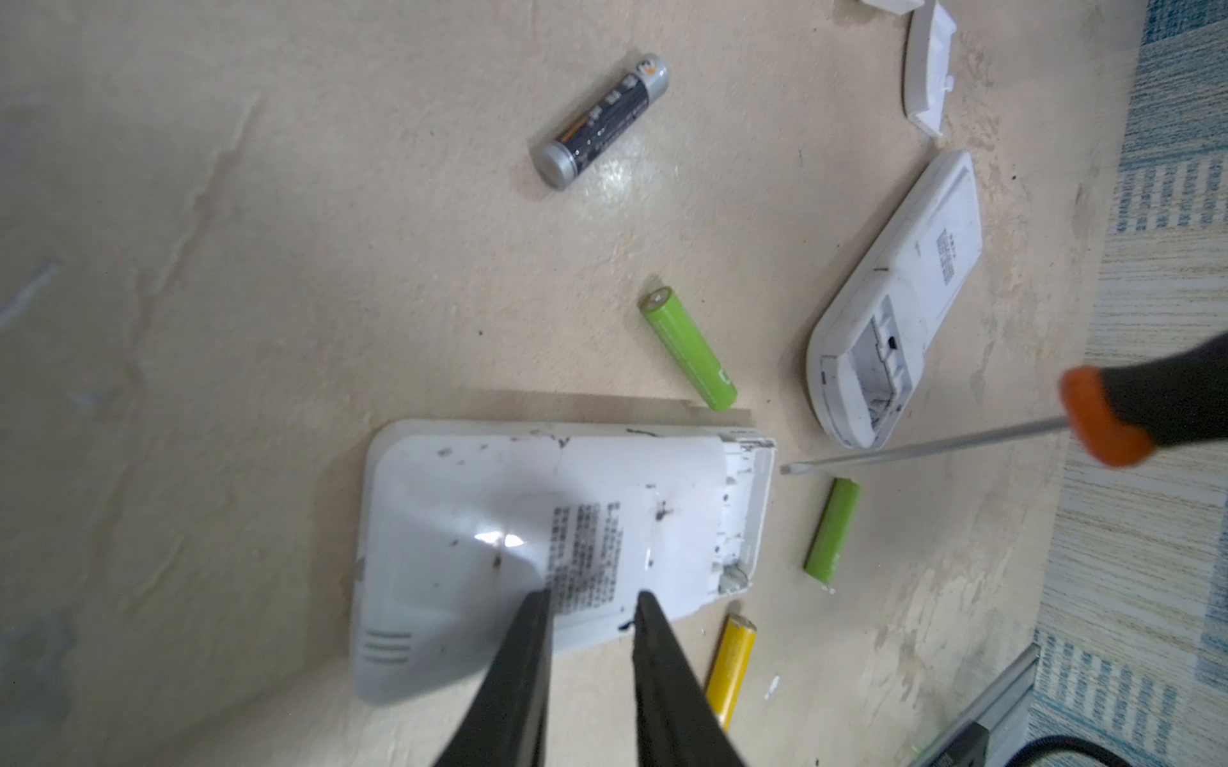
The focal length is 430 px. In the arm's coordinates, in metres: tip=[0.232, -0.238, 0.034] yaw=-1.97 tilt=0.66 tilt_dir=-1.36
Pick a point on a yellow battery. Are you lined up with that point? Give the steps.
Yellow battery: at (739, 632)
Going straight down, the gripper lands at: (567, 598)
Offset right in the image ≈ 0.079 m
Offset up in the image ≈ -0.045 m
Image right, in the arm's axes = (cos(yaw), sin(yaw)) = (cos(-1.97), sin(-1.97)) = (-0.389, -0.921)
Image up, in the arm's axes = (-sin(yaw), cos(yaw)) = (0.921, -0.389)
Move = offset right · image right + offset up · image up = 0.079 · (-0.389, -0.921) + (-0.045) · (0.921, -0.389) = (-0.072, -0.055) m
New position = tip + move = (0.232, -0.238) + (-0.072, -0.055) = (0.160, -0.293) m
Length of the move = √((-0.072)² + (-0.055)²) = 0.091 m
Lined up (within 0.02 m)? 0.091 ≥ 0.02, so no
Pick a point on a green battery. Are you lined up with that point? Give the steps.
Green battery: at (662, 310)
Going straight down, the gripper lands at: (567, 598)
Offset right in the image ≈ 0.034 m
Offset up in the image ≈ 0.063 m
Image right, in the arm's axes = (cos(yaw), sin(yaw)) = (cos(-1.97), sin(-1.97)) = (-0.389, -0.921)
Image up, in the arm's axes = (-sin(yaw), cos(yaw)) = (0.921, -0.389)
Move = offset right · image right + offset up · image up = 0.034 · (-0.389, -0.921) + 0.063 · (0.921, -0.389) = (0.045, -0.056) m
New position = tip + move = (0.232, -0.238) + (0.045, -0.056) = (0.277, -0.294) m
Length of the move = √(0.045² + (-0.056)²) = 0.072 m
Lined up (within 0.02 m)? 0.072 ≥ 0.02, so no
